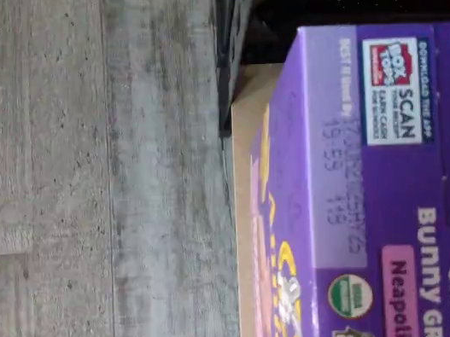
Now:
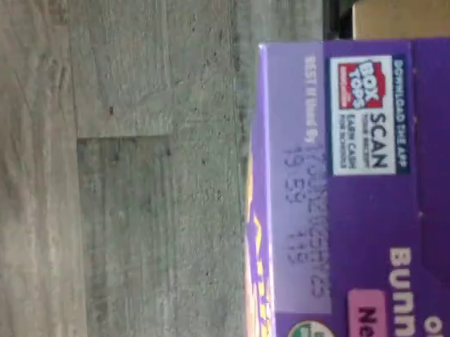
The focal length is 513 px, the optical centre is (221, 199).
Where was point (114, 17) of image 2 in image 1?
out of view
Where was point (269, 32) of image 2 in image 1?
[154, 129]
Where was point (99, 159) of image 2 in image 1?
out of view
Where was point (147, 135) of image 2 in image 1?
[0, 253]
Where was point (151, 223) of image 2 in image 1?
out of view
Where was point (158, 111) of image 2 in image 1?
[15, 223]
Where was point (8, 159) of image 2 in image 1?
out of view
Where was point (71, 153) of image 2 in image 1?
out of view
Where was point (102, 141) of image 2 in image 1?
out of view
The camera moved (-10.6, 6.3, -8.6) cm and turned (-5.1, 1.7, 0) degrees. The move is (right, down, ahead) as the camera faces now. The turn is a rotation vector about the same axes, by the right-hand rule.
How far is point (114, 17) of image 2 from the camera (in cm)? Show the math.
In image 1: out of view, so can't triangulate
Depth by eye ≈ 45.7 cm
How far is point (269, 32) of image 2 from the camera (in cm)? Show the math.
In image 1: (154, 129)
Lens distortion: small
Corrected for the turn = (154, 129) rotated by (5.1, -1.7, 0) degrees = (137, 81)
Shift in x = 137 − 269 = -132 px
Pixels from centre = 137 − 221 = -84 px
Depth = (focal length × move right − pixels from centre × move ahead) / shift = (513 × (-10.6) − (-84) × (-8.6)) / (-132) = (-5437.8 − 722.4) / (-132) = -6160.2 / (-132) = 46.7 cm
